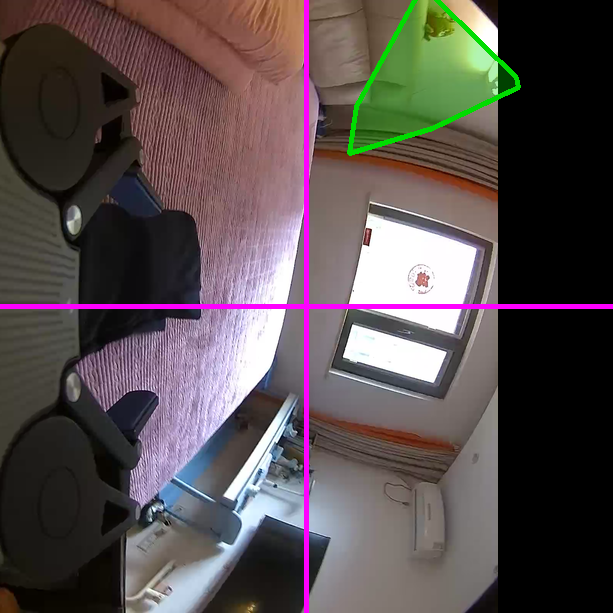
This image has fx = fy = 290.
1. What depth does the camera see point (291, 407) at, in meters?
2.44 m
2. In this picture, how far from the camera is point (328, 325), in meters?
2.44 m
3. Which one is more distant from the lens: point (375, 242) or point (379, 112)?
point (375, 242)
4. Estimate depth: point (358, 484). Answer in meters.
2.10 m
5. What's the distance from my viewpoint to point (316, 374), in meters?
2.57 m
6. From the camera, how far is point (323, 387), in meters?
2.56 m
